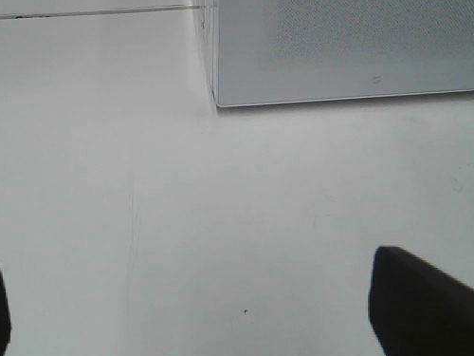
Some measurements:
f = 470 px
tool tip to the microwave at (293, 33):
392 millimeters.
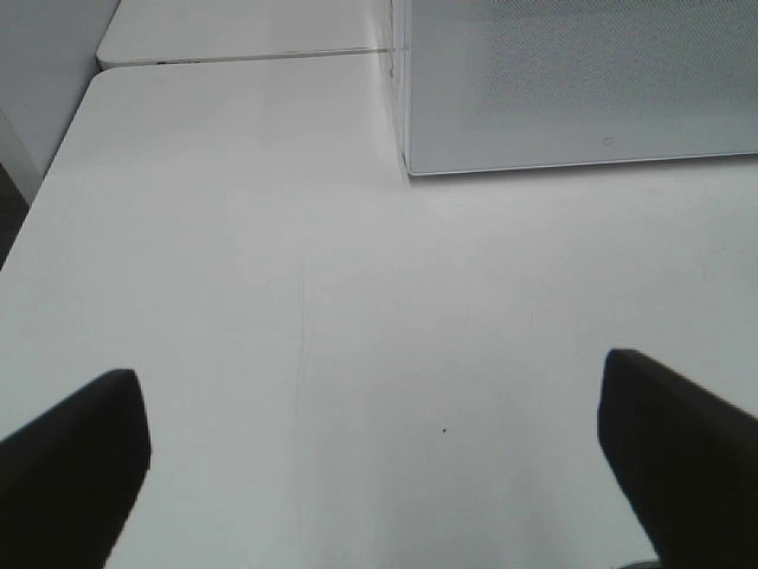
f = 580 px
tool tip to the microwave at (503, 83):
391 millimeters.
